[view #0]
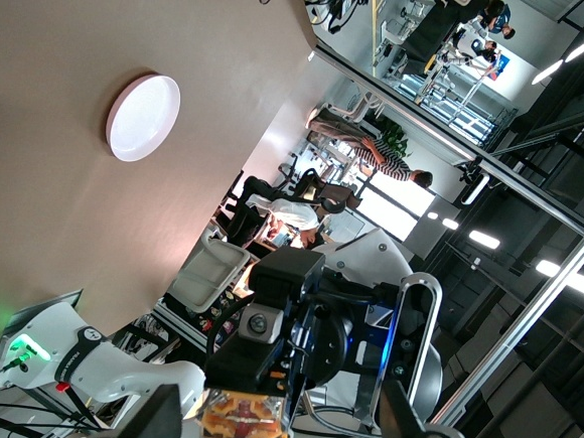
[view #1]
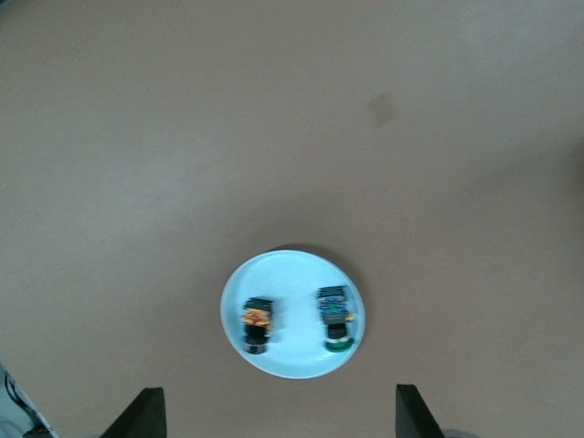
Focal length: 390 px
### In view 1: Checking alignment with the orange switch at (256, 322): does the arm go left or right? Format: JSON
{"result": "left"}

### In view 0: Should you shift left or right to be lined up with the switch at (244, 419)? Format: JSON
{"result": "left"}

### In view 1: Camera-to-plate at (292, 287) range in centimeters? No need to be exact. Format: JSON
{"result_cm": 51}

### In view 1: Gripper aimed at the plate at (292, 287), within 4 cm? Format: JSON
{"result": true}

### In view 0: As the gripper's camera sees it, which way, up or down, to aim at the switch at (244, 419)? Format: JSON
{"result": "down"}

